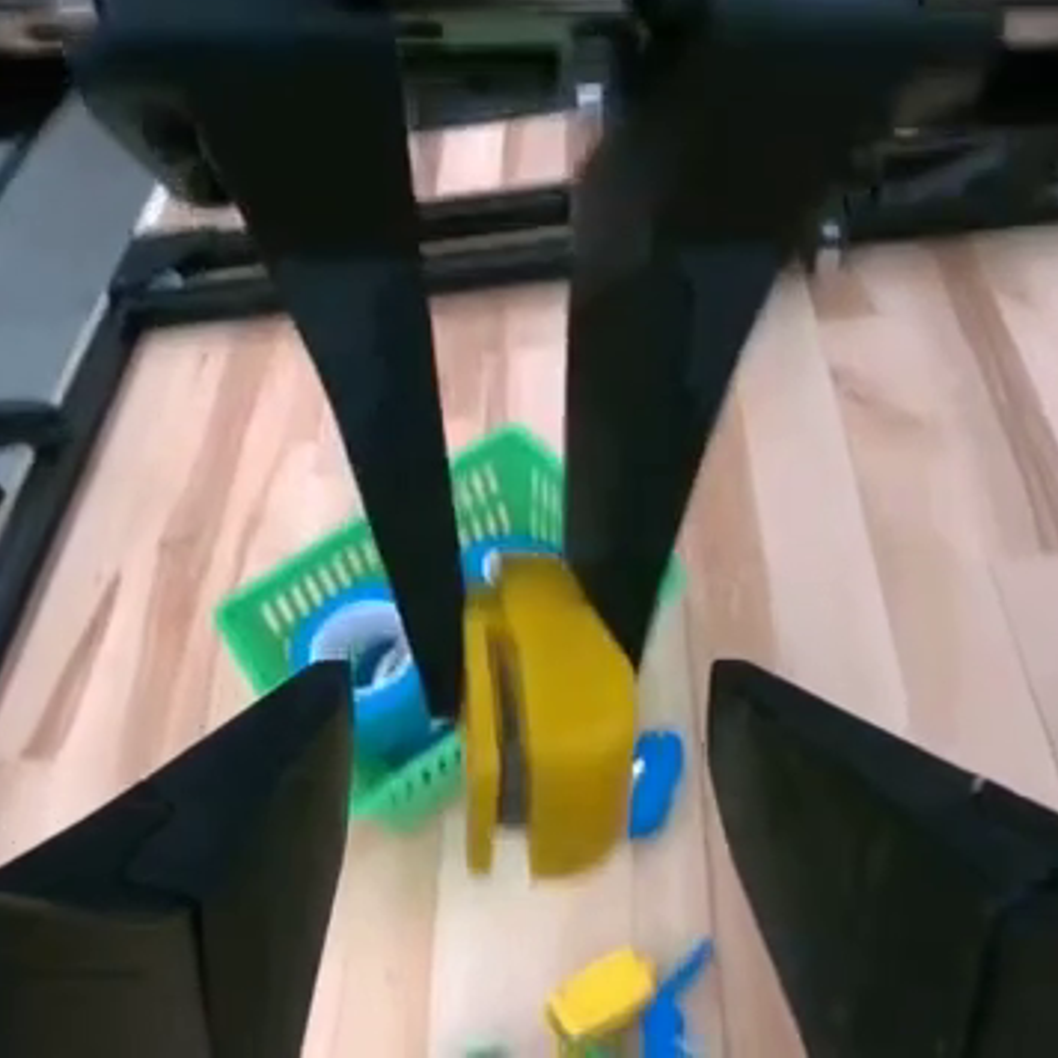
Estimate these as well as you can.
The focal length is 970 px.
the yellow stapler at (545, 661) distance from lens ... 0.10 meters.
